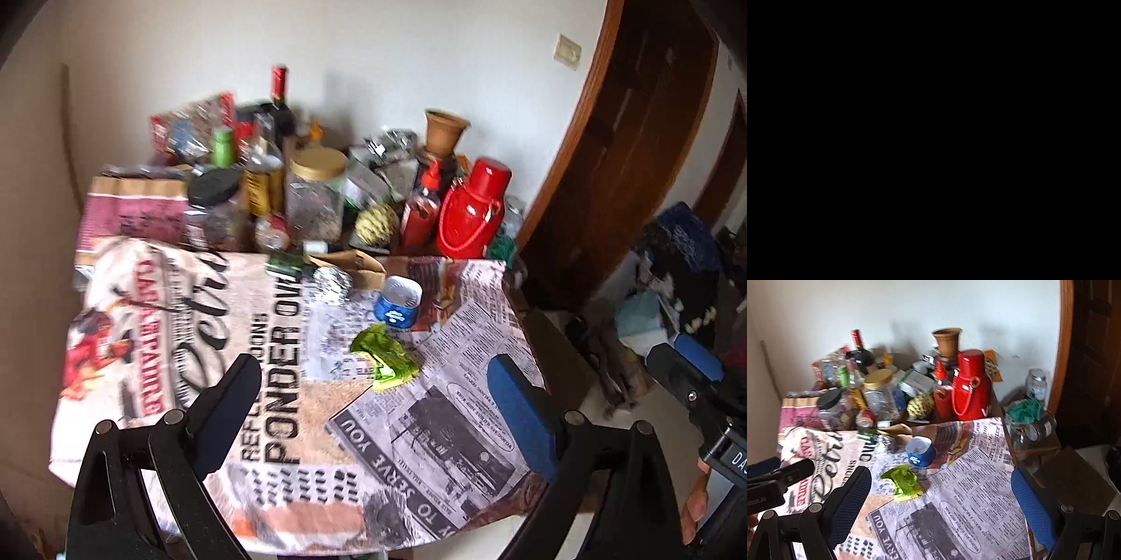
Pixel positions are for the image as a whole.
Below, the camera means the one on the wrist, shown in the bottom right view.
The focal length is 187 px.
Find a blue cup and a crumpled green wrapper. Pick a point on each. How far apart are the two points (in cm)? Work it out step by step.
Blue cup: at (920, 451), depth: about 41.7 cm
Crumpled green wrapper: at (904, 481), depth: about 38.6 cm
Difference in the image plane: about 7.0 cm
Depth difference = 41.7 - 38.6 = 3.1 cm
Straight-line distance = sqrt(difference in the image plane^2 + depth difference^2) = sqrt(7.0^2 + 3.1^2) = 7.7 cm
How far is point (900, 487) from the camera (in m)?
0.37
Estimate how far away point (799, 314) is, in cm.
57.2
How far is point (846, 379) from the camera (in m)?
0.65
